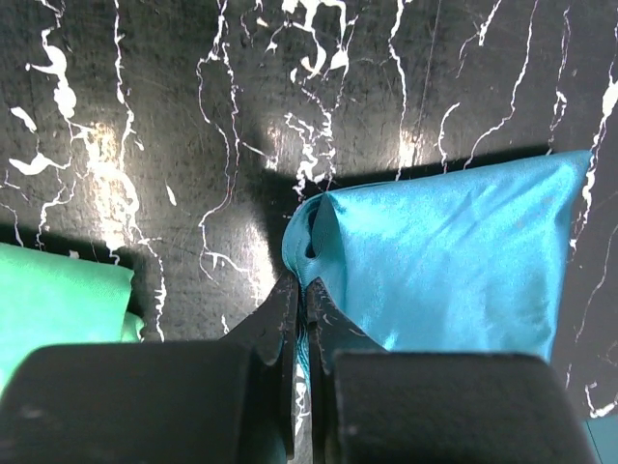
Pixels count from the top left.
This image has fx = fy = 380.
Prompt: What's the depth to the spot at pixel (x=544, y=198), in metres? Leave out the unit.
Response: 0.214

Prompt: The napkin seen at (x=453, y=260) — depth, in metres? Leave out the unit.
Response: 0.219

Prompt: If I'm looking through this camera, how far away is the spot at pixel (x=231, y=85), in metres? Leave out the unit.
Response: 0.179

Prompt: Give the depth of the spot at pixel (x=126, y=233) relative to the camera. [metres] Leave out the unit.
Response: 0.193

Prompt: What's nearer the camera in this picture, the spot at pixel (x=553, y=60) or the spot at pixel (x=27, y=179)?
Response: spot at pixel (x=27, y=179)

